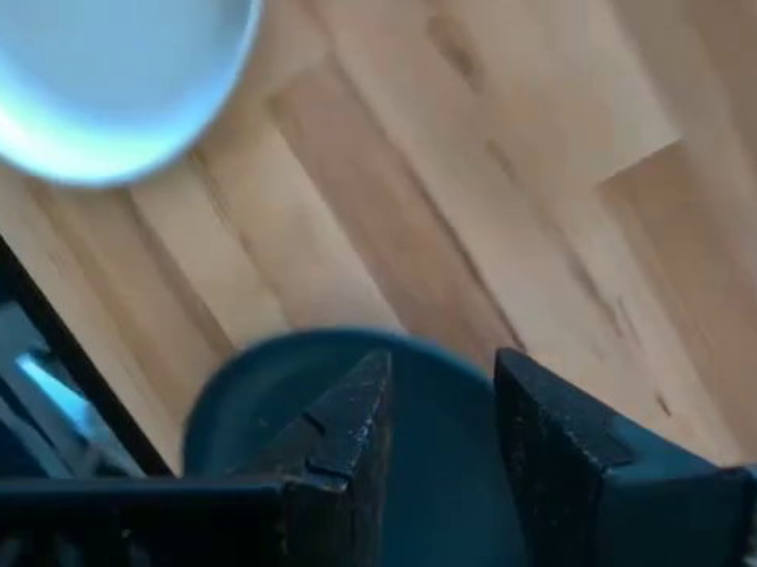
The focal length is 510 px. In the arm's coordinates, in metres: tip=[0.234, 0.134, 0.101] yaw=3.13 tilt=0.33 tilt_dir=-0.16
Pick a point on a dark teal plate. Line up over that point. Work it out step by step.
Dark teal plate: pixel (451, 526)
Going straight down, the gripper lands at: (512, 247)
Gap right in the image ≈ -0.020 m
Gap up in the image ≈ -0.151 m
Image right, in the arm's axes = (cos(yaw), sin(yaw)) = (cos(3.13), sin(3.13)) = (-1.000, 0.012)
Image up, in the arm's axes = (-sin(yaw), cos(yaw)) = (-0.012, -1.000)
Move = gap right * image right + gap up * image up = -0.020 * (-1.000, 0.012) + (-0.151) * (-0.012, -1.000) = (0.022, 0.151) m
Target = tip + move = (0.234, 0.134) + (0.022, 0.151) = (0.256, 0.285) m
Distance to move = sqrt(0.022^2 + 0.151^2) = 0.153 m
Lined up to begin with (within 0.02 m)? 0.153 >= 0.02, so no
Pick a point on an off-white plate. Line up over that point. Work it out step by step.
Off-white plate: pixel (87, 84)
Going straight down, the gripper lands at: (512, 247)
Gap right in the image ≈ -0.202 m
Gap up in the image ≈ 0.068 m
Image right, in the arm's axes = (cos(yaw), sin(yaw)) = (cos(3.13), sin(3.13)) = (-1.000, 0.012)
Image up, in the arm's axes = (-sin(yaw), cos(yaw)) = (-0.012, -1.000)
Move = gap right * image right + gap up * image up = -0.202 * (-1.000, 0.012) + 0.068 * (-0.012, -1.000) = (0.201, -0.070) m
Target = tip + move = (0.234, 0.134) + (0.201, -0.070) = (0.435, 0.064) m
Distance to move = sqrt(0.201^2 + (-0.070)^2) = 0.213 m
Lined up to begin with (within 0.02 m)? 0.213 >= 0.02, so no
